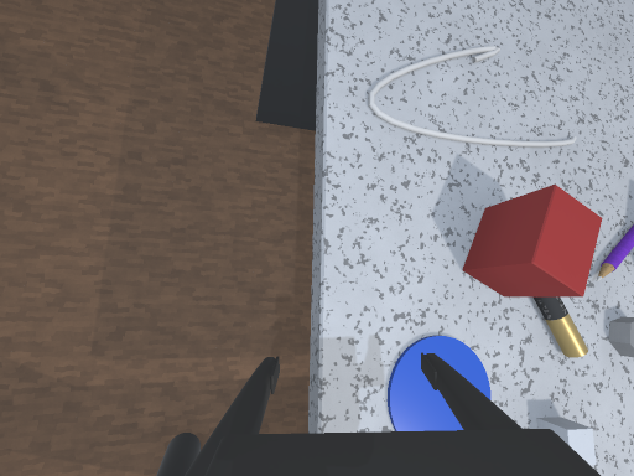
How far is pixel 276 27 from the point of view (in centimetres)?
73.3

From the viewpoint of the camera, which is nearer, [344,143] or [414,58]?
[344,143]

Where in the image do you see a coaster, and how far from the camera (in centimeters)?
(416, 392), 23.5 centimeters

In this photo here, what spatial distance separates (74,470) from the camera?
822 millimetres

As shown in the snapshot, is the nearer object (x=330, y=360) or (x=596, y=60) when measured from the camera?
(x=330, y=360)

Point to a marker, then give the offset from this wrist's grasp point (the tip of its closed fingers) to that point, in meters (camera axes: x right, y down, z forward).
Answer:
[617,254], offset (0.277, -0.039, 0.167)

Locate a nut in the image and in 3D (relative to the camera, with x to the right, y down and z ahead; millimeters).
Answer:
[622, 335], at (279, 89, 291)

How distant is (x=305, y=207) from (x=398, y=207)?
0.866 metres

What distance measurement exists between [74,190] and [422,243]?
1.052m

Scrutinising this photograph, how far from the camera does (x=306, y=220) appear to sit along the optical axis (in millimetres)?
1111

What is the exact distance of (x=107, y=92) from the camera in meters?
1.006

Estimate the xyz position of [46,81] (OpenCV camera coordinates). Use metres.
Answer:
(-0.820, -0.475, 0.964)

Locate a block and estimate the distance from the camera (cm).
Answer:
[535, 246], 21.1 cm

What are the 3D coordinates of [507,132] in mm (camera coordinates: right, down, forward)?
(186, -104, 311)

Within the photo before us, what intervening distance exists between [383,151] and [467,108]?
106 mm

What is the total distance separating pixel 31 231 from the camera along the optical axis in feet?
2.909

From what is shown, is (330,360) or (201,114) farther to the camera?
(201,114)

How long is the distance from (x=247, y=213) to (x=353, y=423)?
900 mm

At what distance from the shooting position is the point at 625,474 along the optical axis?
0.278 meters

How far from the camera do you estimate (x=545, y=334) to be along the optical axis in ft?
0.922

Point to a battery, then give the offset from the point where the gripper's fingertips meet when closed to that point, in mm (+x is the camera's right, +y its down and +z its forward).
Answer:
[562, 326], offset (192, 19, 125)

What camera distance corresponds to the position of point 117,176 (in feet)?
3.184
